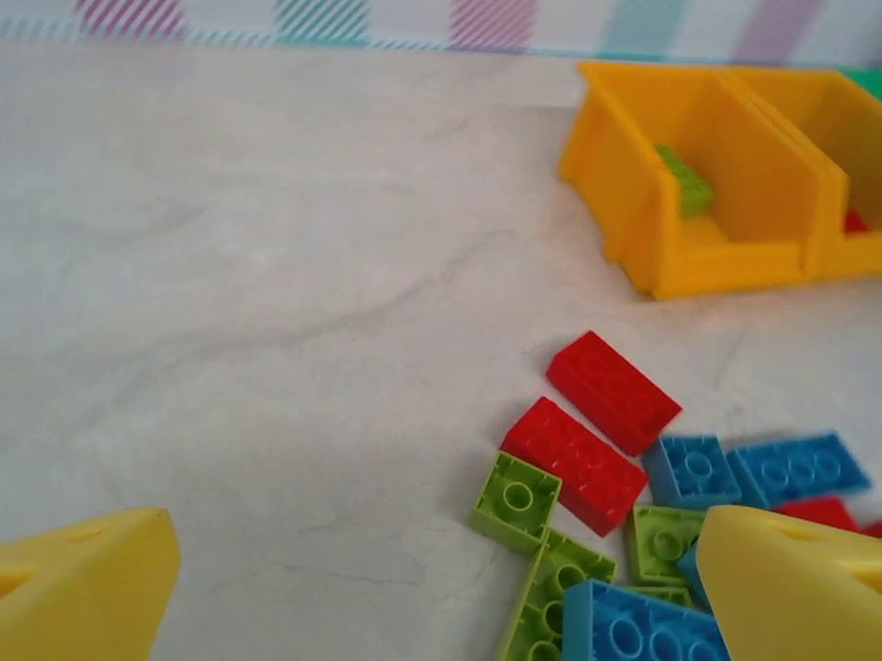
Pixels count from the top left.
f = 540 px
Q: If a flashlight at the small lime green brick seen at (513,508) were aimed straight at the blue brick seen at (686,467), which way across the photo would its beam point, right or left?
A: Right
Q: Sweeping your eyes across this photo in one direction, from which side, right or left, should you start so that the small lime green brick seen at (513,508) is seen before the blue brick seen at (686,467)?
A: Left
